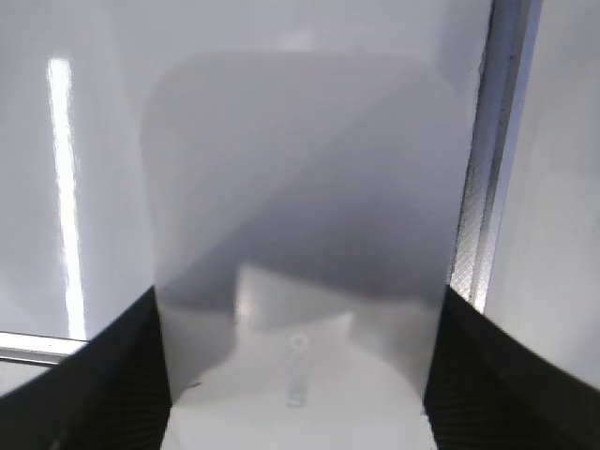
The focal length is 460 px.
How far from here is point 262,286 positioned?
102 millimetres

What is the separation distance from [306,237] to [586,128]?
17.0 cm

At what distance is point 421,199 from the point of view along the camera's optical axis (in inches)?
3.92

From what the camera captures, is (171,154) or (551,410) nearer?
(551,410)

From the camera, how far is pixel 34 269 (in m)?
0.27

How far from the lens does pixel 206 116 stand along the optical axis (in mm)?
97

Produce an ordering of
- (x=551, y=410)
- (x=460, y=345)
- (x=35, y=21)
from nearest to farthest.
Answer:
(x=551, y=410) < (x=460, y=345) < (x=35, y=21)

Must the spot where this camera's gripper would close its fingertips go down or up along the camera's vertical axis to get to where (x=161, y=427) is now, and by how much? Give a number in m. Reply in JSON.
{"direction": "down", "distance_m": 0.021}

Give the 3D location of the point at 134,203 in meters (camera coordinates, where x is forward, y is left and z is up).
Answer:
(0.246, 0.089, 0.002)

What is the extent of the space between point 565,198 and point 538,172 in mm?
18

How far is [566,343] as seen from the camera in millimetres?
244

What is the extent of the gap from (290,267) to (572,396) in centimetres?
5.6

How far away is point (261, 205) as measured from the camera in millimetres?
100

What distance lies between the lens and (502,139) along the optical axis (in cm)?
21.2

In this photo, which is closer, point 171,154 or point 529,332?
point 171,154

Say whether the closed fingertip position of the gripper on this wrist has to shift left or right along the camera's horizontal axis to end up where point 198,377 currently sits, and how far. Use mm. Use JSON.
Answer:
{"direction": "left", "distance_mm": 23}

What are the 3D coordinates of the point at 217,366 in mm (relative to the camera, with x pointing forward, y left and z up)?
(105, 19, -36)

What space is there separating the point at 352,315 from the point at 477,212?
0.14 meters

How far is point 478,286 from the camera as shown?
0.24 m

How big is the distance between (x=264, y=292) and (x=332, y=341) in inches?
0.76

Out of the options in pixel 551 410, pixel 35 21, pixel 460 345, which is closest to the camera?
pixel 551 410

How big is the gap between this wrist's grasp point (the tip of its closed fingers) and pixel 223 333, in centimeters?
2.4

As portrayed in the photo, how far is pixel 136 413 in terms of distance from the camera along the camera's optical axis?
83 mm

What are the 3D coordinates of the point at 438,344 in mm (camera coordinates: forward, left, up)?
(99, -29, -29)

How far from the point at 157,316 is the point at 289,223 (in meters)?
0.03

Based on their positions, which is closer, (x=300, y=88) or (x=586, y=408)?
(x=586, y=408)

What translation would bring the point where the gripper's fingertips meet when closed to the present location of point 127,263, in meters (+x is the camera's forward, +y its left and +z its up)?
(0.139, 0.097, -0.006)
